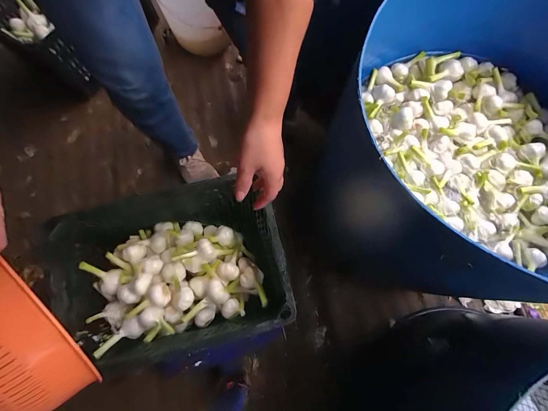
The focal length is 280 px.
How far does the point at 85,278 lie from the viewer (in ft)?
1.978

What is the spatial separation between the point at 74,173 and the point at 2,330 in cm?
85.4

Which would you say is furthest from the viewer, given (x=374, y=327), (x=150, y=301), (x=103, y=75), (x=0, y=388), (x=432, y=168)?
(x=374, y=327)

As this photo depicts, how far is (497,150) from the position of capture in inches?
24.68

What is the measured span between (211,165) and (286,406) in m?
0.720

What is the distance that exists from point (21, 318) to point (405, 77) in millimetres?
809

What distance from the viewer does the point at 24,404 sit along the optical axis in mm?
234

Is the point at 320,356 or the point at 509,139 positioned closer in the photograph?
the point at 509,139

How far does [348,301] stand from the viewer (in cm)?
78.1

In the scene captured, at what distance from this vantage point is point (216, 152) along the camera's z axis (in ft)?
3.034

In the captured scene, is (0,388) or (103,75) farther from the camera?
(103,75)

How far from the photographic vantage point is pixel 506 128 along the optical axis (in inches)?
25.42

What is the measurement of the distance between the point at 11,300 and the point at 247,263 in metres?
0.422

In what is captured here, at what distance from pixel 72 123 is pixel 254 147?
96.2 centimetres

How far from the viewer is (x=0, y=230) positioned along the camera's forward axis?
0.968 feet

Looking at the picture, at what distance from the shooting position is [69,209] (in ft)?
2.881

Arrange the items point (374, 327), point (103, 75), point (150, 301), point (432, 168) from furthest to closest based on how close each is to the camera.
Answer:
1. point (374, 327)
2. point (432, 168)
3. point (150, 301)
4. point (103, 75)

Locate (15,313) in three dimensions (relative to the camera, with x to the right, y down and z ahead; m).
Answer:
(-0.211, 0.088, 0.227)

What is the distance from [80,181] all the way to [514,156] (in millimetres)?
1215

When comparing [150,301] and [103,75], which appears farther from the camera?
[150,301]

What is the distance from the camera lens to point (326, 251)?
805 mm

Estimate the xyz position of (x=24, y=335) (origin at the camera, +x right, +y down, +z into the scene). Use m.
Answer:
(-0.203, 0.106, 0.226)

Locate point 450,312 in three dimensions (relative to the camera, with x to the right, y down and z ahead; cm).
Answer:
(48.8, 29.8, 77.2)
